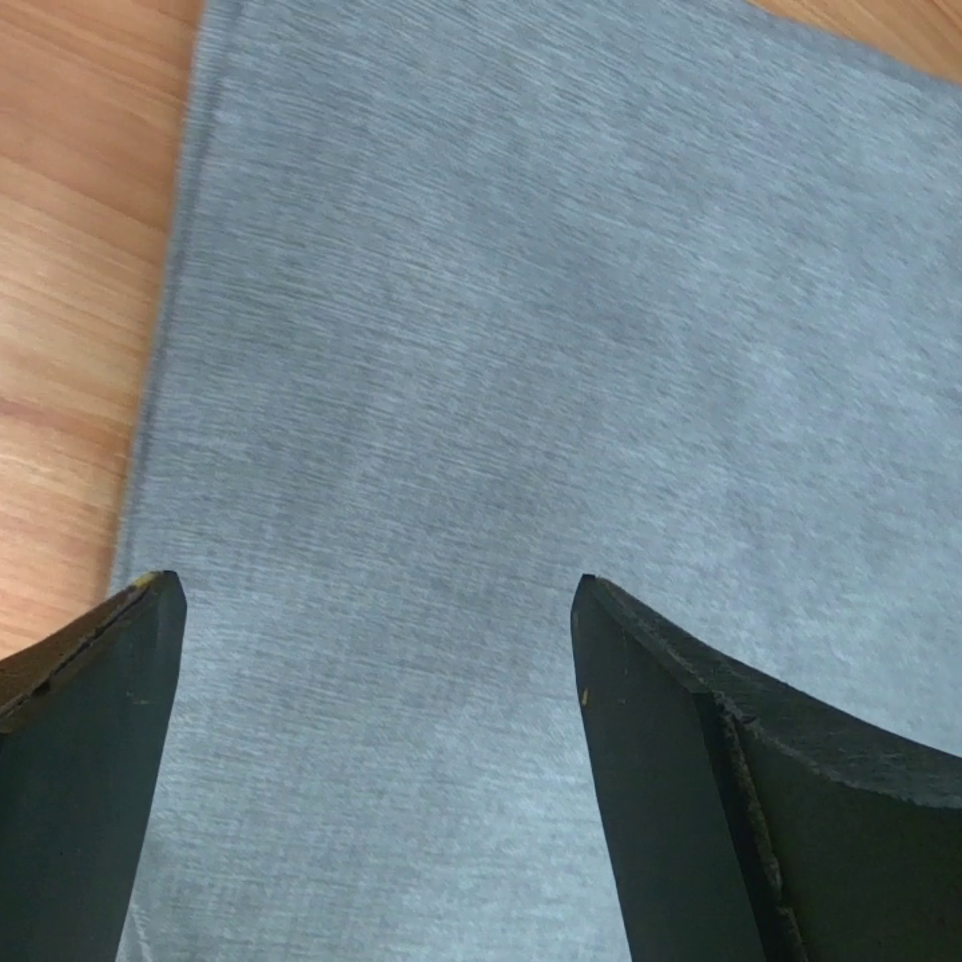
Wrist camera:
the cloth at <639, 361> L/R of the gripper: Right
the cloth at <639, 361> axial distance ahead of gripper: 4 in
